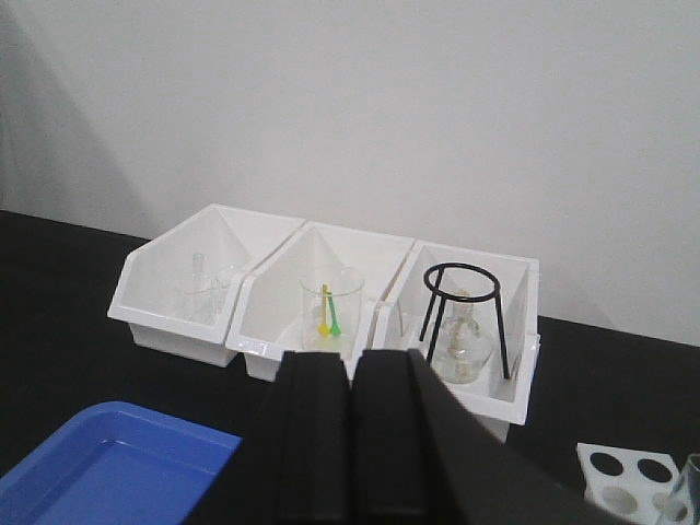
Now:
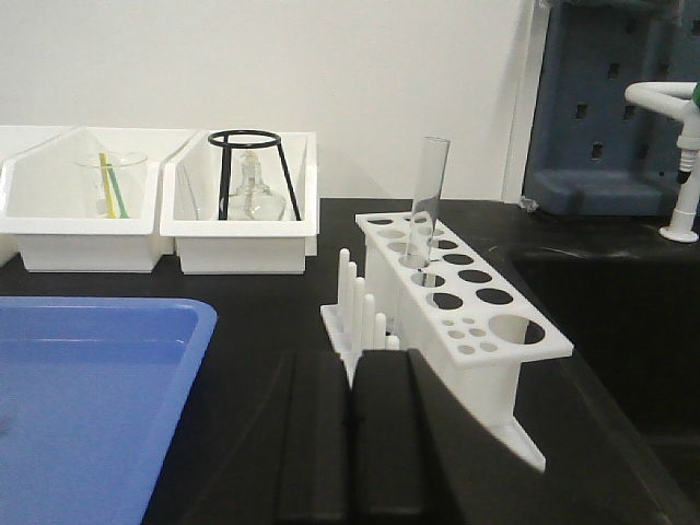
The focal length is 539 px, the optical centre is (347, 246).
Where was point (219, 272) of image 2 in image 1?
hidden
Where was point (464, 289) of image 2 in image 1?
out of view
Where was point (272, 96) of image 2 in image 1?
[496, 208]
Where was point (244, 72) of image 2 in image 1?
[470, 182]
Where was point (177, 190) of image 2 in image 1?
[387, 337]
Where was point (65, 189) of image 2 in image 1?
[289, 292]
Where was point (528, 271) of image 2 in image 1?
out of view
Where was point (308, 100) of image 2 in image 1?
[536, 216]
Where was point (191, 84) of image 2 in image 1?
[415, 188]
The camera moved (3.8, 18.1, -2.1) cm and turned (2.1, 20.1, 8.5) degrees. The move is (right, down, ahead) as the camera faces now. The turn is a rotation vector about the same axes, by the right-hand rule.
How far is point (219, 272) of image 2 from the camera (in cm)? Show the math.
Same point in image 1: hidden, so can't triangulate
Depth by eye: about 58.2 cm
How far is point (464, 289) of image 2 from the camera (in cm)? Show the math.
Same point in image 1: out of view, so can't triangulate
Depth by eye: about 35.7 cm
